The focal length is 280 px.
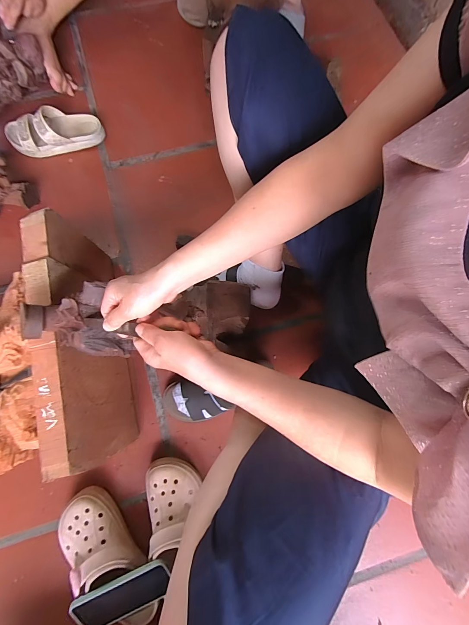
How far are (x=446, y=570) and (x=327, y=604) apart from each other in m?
0.160

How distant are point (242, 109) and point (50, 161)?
24.96 inches

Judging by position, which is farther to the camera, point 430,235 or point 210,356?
point 210,356

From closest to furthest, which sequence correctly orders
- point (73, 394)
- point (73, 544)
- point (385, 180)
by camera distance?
point (385, 180) → point (73, 394) → point (73, 544)

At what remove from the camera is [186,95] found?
0.793 m

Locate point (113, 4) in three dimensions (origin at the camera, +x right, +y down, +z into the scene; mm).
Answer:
(-362, -920, 849)

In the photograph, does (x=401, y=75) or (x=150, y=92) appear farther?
(x=150, y=92)

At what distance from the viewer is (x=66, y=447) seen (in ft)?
1.248

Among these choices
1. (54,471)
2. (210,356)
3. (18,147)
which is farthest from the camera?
(18,147)

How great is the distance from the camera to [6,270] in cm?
66.8

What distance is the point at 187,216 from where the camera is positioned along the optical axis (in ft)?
2.314

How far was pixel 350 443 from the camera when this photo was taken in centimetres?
27.6

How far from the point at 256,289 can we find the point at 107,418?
355 millimetres

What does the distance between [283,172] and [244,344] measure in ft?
1.337

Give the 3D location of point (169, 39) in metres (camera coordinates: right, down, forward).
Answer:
(-0.187, -0.789, 0.821)

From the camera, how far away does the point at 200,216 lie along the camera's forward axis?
698mm

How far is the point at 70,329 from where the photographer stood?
15.43 inches

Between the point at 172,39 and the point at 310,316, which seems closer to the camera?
the point at 310,316

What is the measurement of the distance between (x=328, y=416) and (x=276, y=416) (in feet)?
0.178

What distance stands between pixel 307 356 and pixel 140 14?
1104mm

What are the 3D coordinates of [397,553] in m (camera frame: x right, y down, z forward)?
(0.326, 0.485, 0.569)

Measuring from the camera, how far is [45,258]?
17.30 inches

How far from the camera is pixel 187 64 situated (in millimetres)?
799
